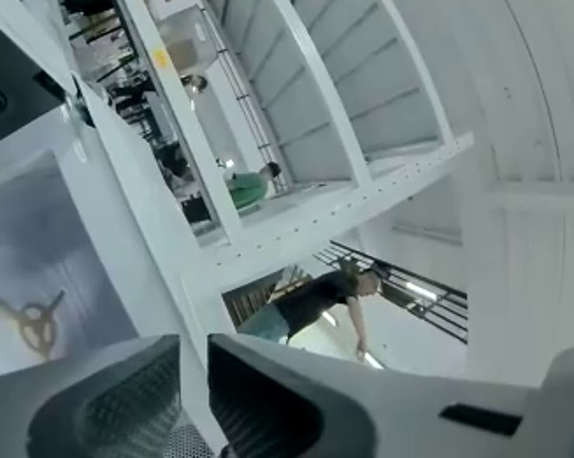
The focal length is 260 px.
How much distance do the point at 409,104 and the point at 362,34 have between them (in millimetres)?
355

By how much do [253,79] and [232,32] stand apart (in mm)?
269

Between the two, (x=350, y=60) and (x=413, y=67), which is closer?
(x=413, y=67)

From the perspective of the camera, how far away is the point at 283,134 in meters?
1.152

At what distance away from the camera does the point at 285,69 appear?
0.895 meters

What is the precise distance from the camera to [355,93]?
4.055 ft

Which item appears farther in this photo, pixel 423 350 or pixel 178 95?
pixel 423 350

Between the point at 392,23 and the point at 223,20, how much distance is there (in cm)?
79.0

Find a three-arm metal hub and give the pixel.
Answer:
(39, 323)

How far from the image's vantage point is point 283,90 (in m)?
0.973

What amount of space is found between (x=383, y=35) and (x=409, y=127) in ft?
1.202

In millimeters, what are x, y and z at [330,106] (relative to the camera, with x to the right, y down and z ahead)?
(146, -364, 783)

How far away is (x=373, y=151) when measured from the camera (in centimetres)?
132.9

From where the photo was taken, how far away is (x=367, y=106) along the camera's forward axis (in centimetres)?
120.7

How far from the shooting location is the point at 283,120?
1.090m

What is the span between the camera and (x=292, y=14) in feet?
2.326

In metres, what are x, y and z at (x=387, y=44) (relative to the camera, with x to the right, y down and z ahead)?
(0.431, -0.688, 0.931)

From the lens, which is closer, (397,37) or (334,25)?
(397,37)
